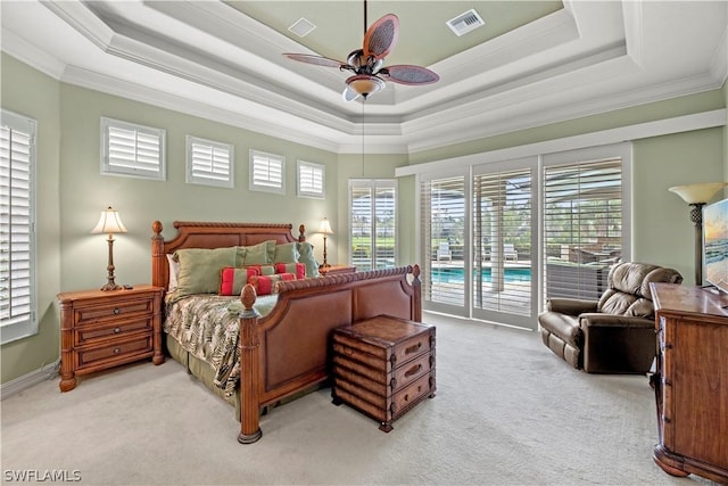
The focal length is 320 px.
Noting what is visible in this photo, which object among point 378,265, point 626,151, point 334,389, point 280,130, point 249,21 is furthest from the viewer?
point 378,265

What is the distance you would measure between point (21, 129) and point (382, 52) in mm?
3041

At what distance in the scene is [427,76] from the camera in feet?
8.08

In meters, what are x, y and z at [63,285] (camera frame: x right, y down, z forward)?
(-2.89, 0.40, 3.07)

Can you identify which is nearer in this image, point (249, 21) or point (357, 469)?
point (357, 469)

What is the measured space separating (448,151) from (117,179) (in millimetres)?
4397

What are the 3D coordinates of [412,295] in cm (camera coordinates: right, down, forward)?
(52, 56, 342)

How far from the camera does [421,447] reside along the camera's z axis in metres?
1.97

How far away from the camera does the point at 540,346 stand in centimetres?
371

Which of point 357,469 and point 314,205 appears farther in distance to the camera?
point 314,205

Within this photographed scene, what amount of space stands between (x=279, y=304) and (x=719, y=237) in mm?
2851

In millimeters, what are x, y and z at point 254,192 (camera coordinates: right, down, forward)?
(-1573, -717, 4574)

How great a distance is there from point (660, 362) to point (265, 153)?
15.6ft

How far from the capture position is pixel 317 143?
5.36 metres

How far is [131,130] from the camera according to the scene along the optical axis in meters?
3.45

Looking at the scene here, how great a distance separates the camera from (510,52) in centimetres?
341

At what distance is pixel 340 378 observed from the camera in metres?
2.46

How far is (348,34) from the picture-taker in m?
3.26

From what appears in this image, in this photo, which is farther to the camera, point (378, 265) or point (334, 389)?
point (378, 265)

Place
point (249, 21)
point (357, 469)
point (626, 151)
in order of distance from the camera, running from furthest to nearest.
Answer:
point (626, 151) → point (249, 21) → point (357, 469)

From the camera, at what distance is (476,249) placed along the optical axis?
478 centimetres

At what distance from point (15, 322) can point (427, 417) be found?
3.40 metres

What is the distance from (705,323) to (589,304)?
6.69ft
